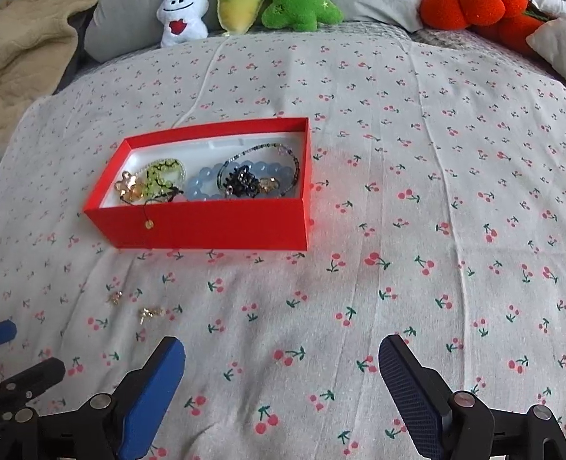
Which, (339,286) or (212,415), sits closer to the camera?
(212,415)

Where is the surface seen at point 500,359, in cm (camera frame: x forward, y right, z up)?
(14.3, 14.3, -8.0)

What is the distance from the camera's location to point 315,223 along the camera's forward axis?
0.235m

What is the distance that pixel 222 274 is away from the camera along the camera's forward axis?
210 millimetres

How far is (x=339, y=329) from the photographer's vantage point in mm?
174

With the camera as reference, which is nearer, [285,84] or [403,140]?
[403,140]

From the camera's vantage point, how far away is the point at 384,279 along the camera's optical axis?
0.627ft

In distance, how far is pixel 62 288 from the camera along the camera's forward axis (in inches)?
8.54

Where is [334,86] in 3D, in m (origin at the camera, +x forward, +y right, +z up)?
(0.351, 0.066, 0.186)

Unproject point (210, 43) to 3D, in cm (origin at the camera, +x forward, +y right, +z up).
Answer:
(44.2, -12.6, 33.1)

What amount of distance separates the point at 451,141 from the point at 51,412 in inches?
17.82

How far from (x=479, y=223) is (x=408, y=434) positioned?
0.572 feet

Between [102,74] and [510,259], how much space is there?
2.206ft

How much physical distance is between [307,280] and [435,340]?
0.094 meters

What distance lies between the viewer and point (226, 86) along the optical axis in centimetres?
37.9

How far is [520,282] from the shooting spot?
0.568ft

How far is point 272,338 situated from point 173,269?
0.318 feet

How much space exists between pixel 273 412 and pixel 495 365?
0.472 ft

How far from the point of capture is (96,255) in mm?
238

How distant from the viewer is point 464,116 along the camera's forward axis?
1.016 ft

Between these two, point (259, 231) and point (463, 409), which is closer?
point (463, 409)

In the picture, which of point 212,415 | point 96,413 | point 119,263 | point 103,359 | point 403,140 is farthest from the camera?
point 403,140

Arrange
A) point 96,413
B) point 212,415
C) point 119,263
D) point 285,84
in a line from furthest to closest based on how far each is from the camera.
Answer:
point 285,84
point 119,263
point 212,415
point 96,413
